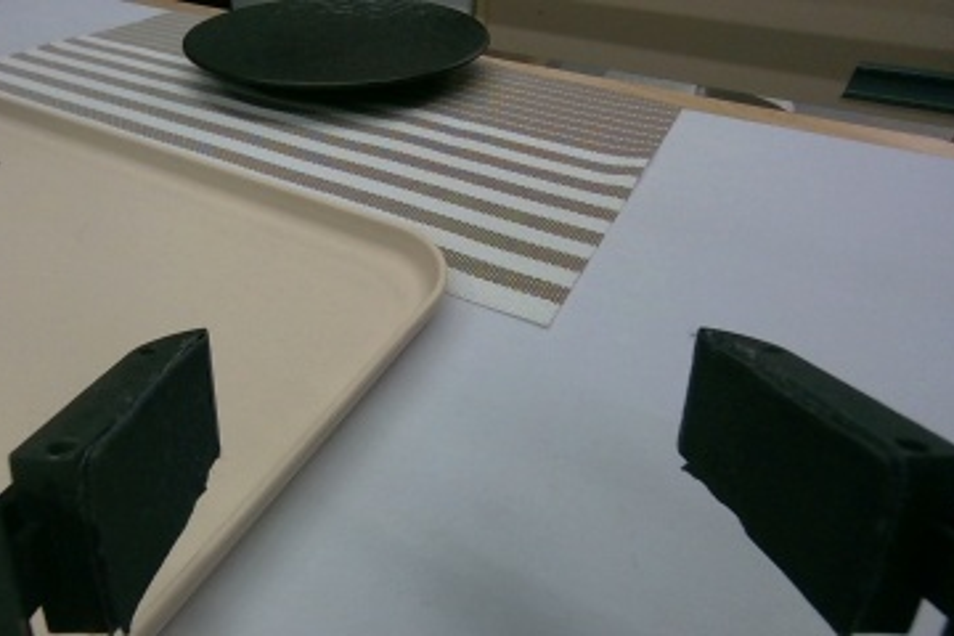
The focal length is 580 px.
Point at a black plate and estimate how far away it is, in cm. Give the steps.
Pixel: (292, 46)
Edge pixels: (184, 45), (486, 45)
Size in pixels = 486 - 184 = 302 px
Real size ≈ 19.9 cm
Depth = focal length · real size / size in pixels = 580 · 19.9 / 302 = 38.2 cm
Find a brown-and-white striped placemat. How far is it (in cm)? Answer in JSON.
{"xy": [499, 162], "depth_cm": 29.9}
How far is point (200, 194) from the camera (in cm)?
26.6
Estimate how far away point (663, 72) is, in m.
1.260
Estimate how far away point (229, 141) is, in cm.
31.6
